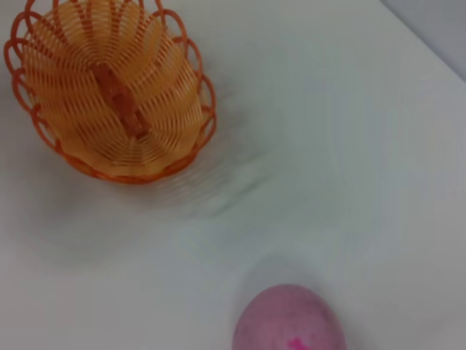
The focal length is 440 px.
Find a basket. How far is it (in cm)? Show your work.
Position in the image: (117, 98)
Edge pixels: (14, 91), (214, 91)
Size in pixels = 214 - 14 = 200 px
True size ≈ 14.6 cm
Depth = focal length × true size / size in pixels = 440 × 14.6 / 200 = 32.1 cm
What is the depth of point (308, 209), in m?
0.315
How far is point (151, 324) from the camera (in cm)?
27.4
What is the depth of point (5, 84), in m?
0.343
